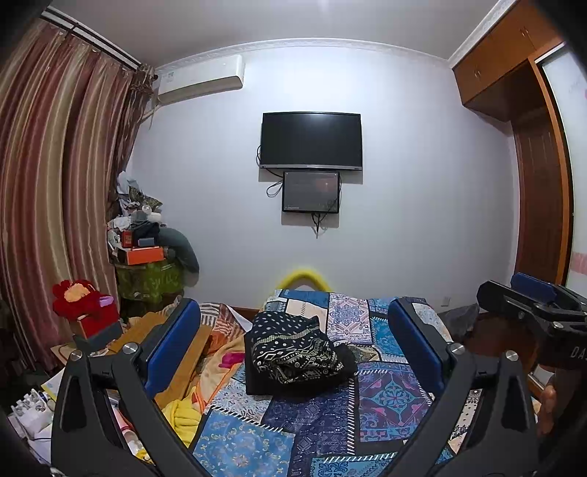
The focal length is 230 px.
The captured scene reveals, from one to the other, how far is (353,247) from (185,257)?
1278mm

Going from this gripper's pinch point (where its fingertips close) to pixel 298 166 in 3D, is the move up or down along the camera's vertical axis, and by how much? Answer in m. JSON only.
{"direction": "up", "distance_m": 0.522}

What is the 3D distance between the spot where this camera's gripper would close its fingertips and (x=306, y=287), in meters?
1.58

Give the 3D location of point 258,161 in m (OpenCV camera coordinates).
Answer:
(-0.270, -0.562, 1.610)

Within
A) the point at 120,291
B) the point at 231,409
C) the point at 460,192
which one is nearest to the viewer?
the point at 231,409

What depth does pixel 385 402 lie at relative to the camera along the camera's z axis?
1.275 feet

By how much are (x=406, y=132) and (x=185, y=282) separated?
2.23m

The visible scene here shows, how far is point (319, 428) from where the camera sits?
0.33m

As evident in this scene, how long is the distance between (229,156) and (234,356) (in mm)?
1440

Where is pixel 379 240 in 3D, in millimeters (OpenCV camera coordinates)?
(634, 31, 1603)

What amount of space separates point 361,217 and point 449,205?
30.95 inches

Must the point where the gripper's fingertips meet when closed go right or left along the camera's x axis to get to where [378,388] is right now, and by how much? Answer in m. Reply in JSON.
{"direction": "right", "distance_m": 0.207}

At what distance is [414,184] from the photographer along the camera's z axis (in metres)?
1.52

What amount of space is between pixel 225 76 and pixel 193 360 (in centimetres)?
189.4

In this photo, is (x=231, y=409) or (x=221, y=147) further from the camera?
(x=221, y=147)

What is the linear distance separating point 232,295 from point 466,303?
213.8 centimetres

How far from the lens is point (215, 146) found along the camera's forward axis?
162.4cm

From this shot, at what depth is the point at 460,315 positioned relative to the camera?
1.32 meters

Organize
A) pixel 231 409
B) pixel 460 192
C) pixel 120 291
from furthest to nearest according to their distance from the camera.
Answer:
pixel 460 192
pixel 120 291
pixel 231 409

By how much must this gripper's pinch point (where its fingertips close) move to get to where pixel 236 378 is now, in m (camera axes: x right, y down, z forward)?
(-0.154, 0.347, 0.375)

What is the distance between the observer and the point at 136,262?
123.1 cm

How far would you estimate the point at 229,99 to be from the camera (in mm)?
1569

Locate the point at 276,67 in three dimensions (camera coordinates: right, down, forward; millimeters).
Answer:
(-146, -1417, 1504)

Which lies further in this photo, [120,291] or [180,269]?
[180,269]

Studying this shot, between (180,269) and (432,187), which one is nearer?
(432,187)

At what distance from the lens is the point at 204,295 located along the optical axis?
177.7 cm

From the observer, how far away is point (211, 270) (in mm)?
1742
